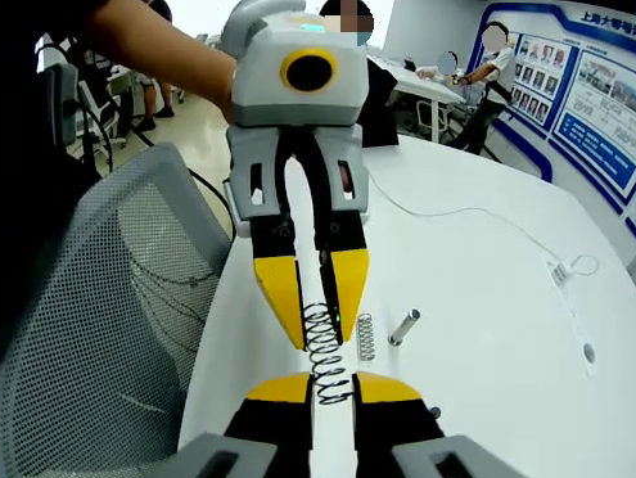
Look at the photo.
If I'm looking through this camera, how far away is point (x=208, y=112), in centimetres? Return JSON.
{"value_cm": 291}
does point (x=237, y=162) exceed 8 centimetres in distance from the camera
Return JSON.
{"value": true}
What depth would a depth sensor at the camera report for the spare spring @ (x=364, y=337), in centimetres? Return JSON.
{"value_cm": 27}
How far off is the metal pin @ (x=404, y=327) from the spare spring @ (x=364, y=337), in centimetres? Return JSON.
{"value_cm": 5}
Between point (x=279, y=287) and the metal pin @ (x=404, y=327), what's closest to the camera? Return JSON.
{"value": "point (x=279, y=287)"}
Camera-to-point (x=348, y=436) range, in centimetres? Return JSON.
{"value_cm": 20}
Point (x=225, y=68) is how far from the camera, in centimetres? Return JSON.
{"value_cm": 21}
